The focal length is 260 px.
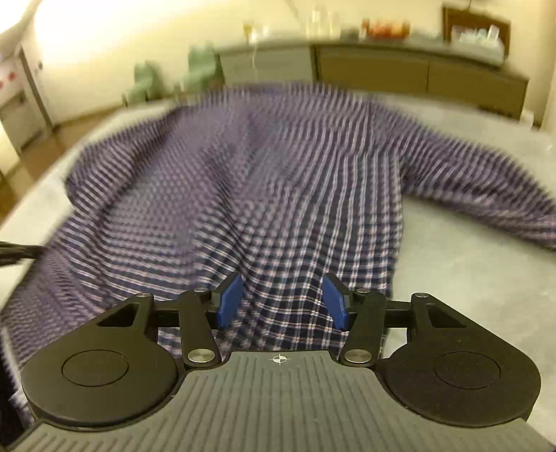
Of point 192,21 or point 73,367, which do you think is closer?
point 73,367

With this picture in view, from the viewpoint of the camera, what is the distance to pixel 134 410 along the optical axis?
0.038 metres

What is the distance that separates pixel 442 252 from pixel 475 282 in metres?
0.040

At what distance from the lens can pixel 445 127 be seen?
314 millimetres

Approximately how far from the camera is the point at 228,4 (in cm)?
134.5

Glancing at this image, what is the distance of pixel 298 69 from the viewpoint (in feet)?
4.235

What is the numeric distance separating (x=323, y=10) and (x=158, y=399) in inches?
64.99

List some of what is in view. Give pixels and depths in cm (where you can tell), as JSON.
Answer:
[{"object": "table", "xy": [455, 279], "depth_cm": 17.4}, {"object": "shirt", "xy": [277, 179]}, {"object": "long low sideboard", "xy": [384, 69], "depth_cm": 107.7}]

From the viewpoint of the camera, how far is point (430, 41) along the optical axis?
1.001 m

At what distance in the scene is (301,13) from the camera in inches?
50.16

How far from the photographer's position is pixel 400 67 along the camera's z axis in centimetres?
102.7

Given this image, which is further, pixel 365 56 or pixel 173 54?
pixel 173 54

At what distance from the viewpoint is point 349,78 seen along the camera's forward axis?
1196 mm

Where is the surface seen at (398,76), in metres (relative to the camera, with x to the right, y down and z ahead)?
(0.594, -0.742, 1.071)

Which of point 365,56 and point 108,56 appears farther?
point 108,56

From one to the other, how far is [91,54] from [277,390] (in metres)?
3.471

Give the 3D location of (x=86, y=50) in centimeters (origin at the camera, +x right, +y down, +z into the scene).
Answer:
(-221.4, -201.7, 194.1)

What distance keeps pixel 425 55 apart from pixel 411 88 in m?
0.200
